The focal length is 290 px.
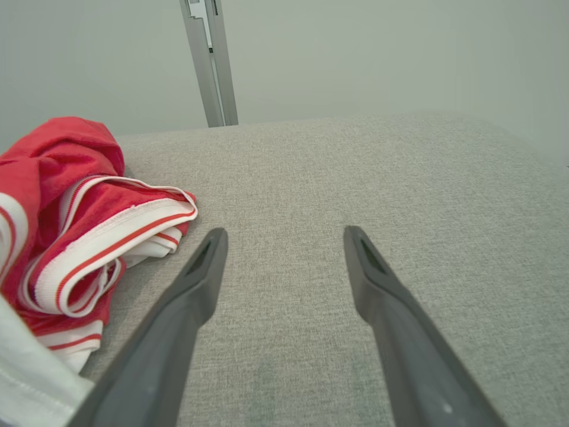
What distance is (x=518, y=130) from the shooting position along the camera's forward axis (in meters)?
0.770

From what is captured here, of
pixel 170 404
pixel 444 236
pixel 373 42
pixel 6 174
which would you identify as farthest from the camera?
pixel 373 42

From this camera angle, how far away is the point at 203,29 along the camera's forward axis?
581 mm

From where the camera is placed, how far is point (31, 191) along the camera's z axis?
152 mm

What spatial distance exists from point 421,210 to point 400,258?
0.060 meters

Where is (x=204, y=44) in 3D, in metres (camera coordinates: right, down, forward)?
(-0.167, -0.350, 0.596)

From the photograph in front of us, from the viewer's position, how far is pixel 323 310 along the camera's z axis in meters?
0.175

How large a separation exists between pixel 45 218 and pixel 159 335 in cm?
16.3

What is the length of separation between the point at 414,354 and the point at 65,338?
0.176 meters

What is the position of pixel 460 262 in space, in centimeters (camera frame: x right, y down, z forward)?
(12.0, 3.3, 20.1)

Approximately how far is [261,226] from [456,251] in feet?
0.463

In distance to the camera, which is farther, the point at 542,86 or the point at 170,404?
the point at 542,86

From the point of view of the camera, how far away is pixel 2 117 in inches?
24.99

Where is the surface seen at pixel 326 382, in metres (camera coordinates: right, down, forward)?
(0.021, 0.085, 0.147)

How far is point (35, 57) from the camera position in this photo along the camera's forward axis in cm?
56.9

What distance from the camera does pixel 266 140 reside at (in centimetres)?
35.1

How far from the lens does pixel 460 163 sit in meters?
0.300

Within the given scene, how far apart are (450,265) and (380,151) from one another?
0.157 meters

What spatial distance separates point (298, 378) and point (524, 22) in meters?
0.839

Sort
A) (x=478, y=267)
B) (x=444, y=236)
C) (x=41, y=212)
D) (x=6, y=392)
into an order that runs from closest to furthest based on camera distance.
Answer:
(x=6, y=392) < (x=41, y=212) < (x=478, y=267) < (x=444, y=236)

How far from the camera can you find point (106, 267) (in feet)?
0.540

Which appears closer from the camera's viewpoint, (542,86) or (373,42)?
(373,42)

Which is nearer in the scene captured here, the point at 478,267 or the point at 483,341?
the point at 483,341
